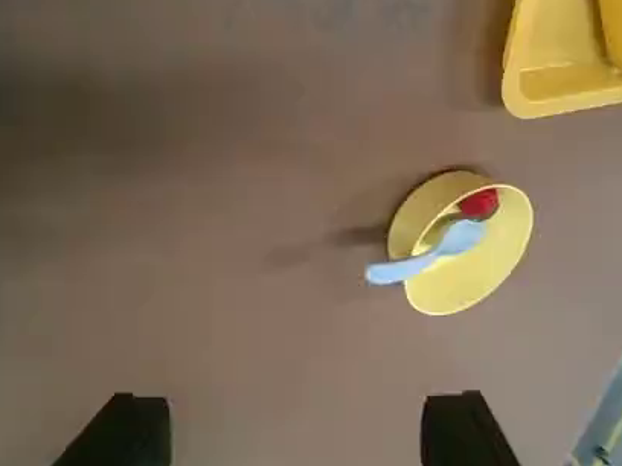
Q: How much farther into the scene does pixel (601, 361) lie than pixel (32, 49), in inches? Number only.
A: 19.8
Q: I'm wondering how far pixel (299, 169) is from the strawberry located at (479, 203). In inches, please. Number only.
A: 5.7
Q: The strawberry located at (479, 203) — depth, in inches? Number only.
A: 17.4
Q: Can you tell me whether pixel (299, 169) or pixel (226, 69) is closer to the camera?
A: pixel (226, 69)
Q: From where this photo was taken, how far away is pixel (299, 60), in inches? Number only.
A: 13.6
